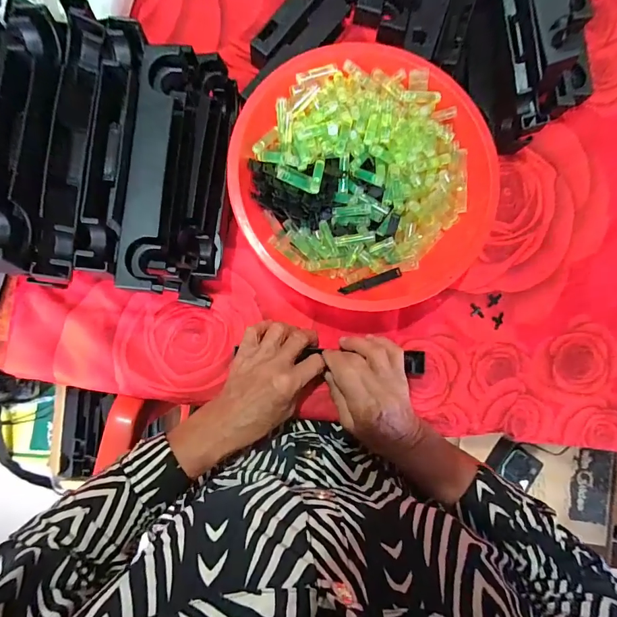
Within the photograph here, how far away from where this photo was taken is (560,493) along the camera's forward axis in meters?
0.760

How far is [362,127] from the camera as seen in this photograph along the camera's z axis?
0.392 meters

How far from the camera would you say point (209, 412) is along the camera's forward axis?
0.344m

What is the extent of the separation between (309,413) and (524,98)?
1.301 ft

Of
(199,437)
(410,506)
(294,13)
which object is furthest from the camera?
(294,13)

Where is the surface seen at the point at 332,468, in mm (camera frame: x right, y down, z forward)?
(22, 145, 342)

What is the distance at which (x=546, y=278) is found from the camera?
45.9cm

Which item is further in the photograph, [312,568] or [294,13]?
[294,13]

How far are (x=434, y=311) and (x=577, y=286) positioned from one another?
187 millimetres

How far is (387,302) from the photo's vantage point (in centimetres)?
36.6

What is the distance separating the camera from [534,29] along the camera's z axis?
0.405 m

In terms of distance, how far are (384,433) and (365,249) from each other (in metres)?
0.186

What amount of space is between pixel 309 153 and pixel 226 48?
17.5cm

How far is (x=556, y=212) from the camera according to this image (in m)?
0.474

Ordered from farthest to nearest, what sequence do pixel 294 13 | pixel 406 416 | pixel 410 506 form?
pixel 294 13
pixel 406 416
pixel 410 506

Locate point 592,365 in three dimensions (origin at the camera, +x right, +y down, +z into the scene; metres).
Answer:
(0.335, 0.069, 0.462)

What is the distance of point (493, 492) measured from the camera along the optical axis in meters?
0.355

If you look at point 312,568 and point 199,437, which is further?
point 199,437

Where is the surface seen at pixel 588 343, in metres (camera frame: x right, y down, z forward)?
(0.332, 0.043, 0.466)

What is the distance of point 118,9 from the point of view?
0.405 m

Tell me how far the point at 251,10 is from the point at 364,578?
560mm

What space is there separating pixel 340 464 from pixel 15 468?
79.6 centimetres
